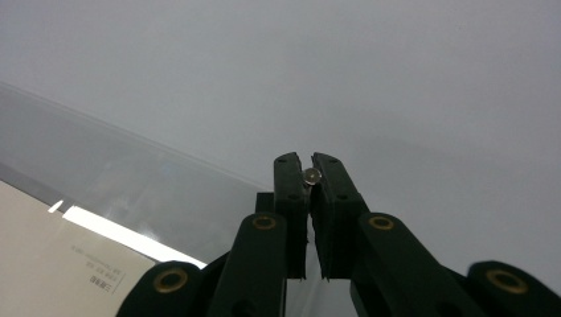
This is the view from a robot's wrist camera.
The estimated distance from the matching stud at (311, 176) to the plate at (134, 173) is 112 millimetres.
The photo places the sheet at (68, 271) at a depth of 143 millimetres.
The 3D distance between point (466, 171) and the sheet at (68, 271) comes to 210 millimetres.
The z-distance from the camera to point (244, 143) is 161 millimetres.
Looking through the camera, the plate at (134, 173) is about 159 millimetres away.
